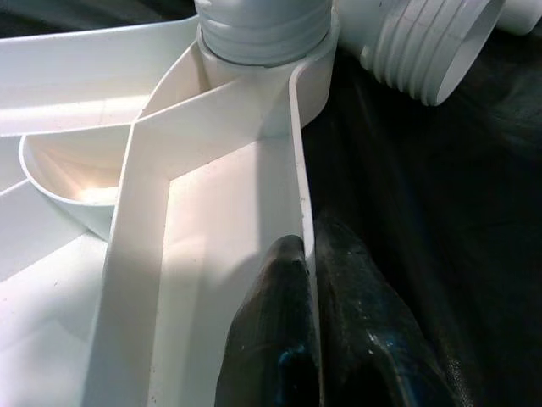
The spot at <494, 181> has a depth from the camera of 0.15 m.
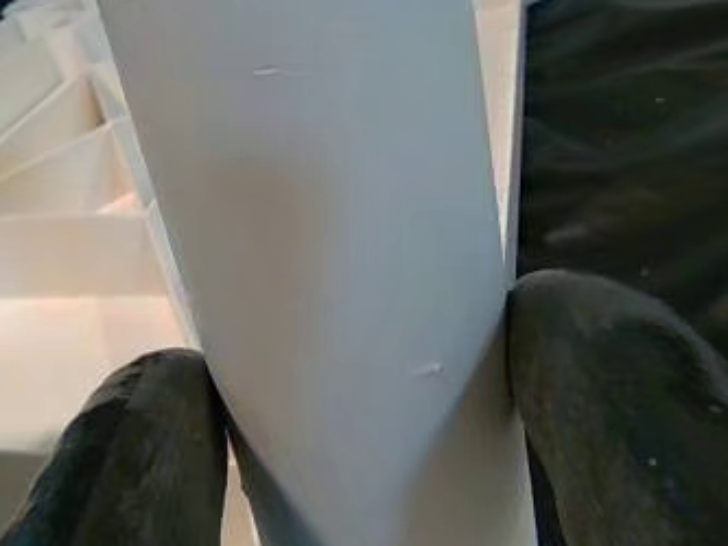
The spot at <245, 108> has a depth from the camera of 0.08 m.
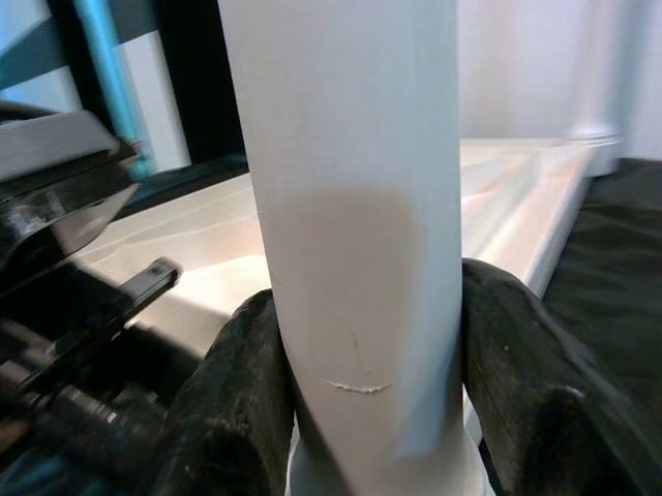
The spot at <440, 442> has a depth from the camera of 0.08 m.
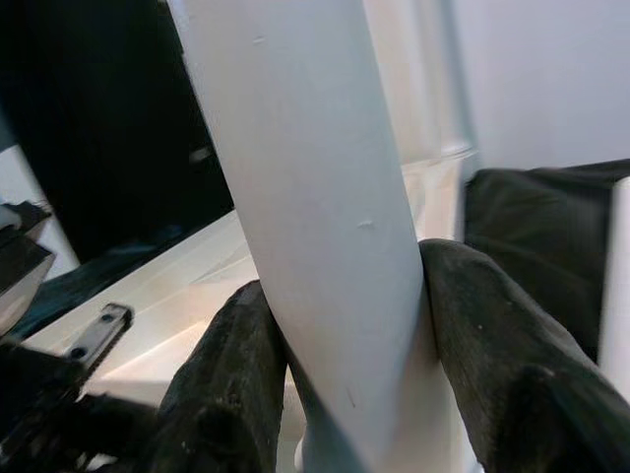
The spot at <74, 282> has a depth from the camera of 0.72 m.
